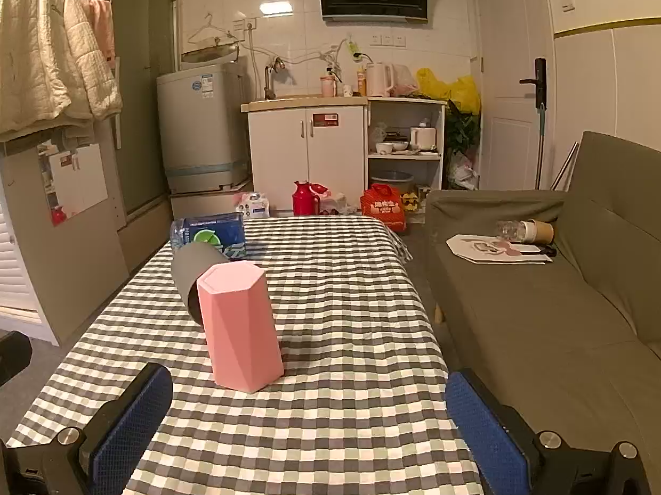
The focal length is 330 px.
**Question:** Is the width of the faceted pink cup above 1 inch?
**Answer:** yep

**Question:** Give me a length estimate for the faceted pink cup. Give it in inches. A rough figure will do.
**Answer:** 4 inches

